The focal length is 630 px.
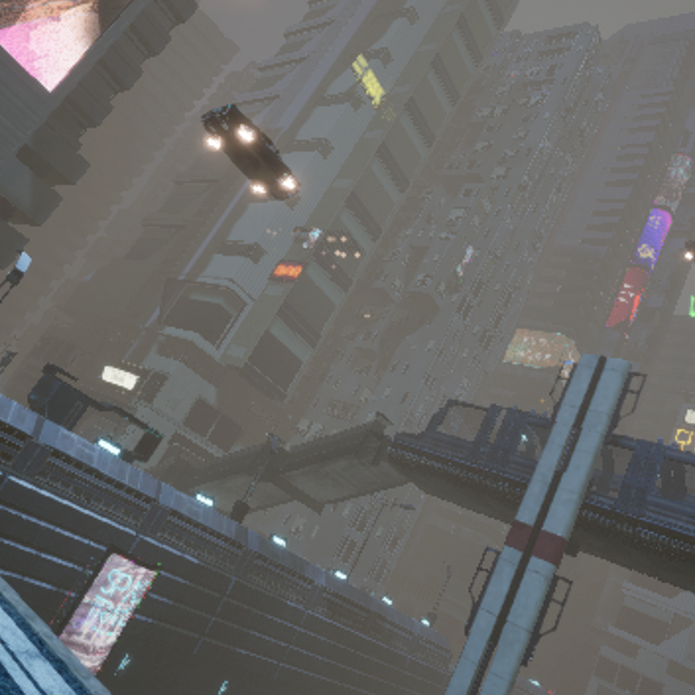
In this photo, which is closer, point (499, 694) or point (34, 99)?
point (499, 694)

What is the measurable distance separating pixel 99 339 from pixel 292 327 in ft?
60.2

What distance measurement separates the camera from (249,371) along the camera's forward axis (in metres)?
50.0

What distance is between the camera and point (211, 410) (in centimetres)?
5161

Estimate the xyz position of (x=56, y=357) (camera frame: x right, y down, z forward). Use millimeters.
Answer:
(-27228, 873, 60468)

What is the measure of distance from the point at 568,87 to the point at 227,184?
1724 inches

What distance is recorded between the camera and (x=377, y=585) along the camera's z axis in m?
61.8

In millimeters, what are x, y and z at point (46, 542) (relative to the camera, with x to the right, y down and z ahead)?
(-10781, 6993, 23276)

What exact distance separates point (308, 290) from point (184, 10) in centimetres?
2259

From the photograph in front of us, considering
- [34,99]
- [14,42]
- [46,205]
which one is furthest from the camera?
[14,42]

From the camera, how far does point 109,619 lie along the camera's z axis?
25.6 meters

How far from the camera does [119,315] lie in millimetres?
57831

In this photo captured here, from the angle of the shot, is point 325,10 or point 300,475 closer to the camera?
point 300,475

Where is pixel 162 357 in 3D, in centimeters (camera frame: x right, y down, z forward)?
(-1445, 73, 5030)

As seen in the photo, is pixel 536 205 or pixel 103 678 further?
pixel 536 205

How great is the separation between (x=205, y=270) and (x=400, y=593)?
49136mm

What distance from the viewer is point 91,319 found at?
6065 centimetres

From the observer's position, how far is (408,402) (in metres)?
61.2

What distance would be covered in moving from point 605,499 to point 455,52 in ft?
172

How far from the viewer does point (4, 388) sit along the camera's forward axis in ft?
204

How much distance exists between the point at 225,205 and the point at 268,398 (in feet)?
60.6

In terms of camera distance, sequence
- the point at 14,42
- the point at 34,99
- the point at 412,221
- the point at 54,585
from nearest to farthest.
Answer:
the point at 54,585 < the point at 34,99 < the point at 14,42 < the point at 412,221

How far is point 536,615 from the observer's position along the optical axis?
75.2ft
